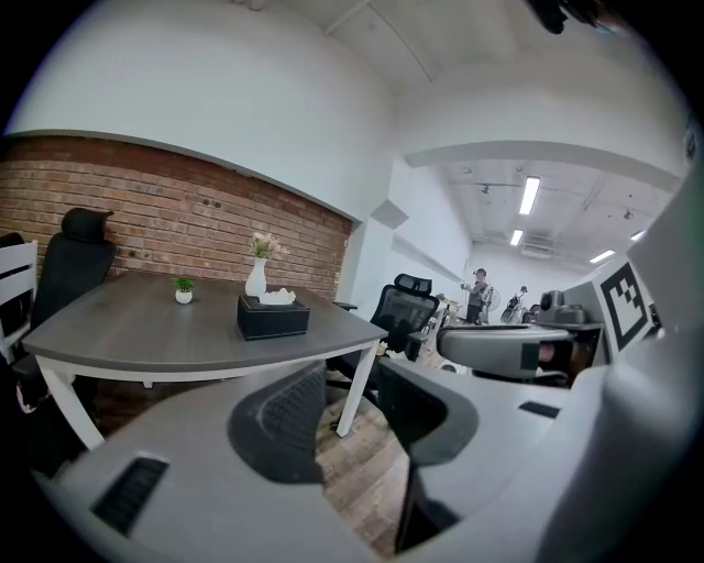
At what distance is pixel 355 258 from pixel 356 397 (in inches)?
41.66

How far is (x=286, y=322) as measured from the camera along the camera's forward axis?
486 millimetres

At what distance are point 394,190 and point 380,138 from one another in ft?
2.101

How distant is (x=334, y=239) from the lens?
142.6 cm

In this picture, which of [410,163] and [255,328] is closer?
[255,328]

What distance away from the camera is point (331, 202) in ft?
3.806

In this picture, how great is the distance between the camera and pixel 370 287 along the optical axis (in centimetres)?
159.4

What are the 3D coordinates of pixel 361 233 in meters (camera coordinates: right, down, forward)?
(0.073, -0.431, 1.429)

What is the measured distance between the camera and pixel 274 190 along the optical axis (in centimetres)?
97.1

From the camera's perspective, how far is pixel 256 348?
394mm

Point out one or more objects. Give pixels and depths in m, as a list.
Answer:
- box (273, 318): 0.452 m

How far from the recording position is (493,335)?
0.315 ft

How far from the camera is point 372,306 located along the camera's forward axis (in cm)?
168.1

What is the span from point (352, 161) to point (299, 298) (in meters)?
1.163

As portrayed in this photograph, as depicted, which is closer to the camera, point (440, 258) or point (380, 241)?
point (380, 241)

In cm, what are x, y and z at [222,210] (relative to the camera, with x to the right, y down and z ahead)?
(-76.7, -42.4, 78.6)

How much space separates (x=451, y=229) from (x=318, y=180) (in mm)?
3447

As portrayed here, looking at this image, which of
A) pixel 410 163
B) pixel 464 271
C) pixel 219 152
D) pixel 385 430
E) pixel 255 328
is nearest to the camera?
pixel 255 328
